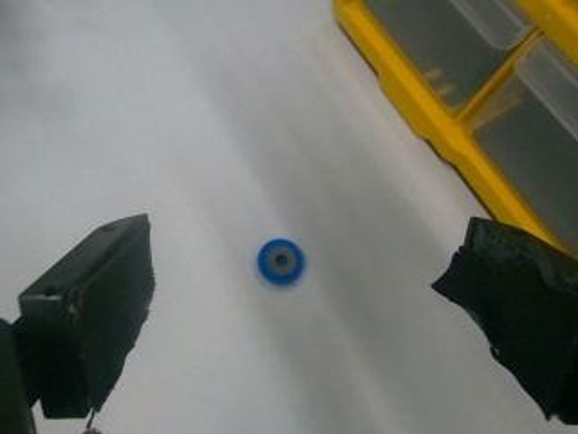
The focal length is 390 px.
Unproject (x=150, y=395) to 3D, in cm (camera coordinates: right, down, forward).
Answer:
(-7.8, 10.0, 21.6)

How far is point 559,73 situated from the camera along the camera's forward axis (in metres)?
0.189

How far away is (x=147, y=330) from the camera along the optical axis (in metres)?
0.227

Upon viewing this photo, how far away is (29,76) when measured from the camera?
273 millimetres

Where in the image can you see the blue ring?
[282,263]

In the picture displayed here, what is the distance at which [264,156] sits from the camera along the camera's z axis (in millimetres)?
273

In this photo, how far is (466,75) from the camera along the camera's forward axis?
9.51 inches

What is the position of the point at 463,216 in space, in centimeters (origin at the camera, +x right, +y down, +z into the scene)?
(11.8, -0.1, 27.4)

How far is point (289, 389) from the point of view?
0.740 ft

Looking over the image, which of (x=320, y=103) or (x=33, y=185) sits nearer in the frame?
(x=33, y=185)

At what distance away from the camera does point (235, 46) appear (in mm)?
302

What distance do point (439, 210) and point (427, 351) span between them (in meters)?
0.093

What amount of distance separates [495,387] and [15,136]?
34.8 cm

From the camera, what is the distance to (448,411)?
23.2 cm

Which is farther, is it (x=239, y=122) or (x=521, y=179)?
(x=239, y=122)

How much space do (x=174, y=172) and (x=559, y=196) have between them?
9.15 inches

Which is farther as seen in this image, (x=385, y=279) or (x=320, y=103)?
(x=320, y=103)

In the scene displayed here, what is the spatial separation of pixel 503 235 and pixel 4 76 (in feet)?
1.085
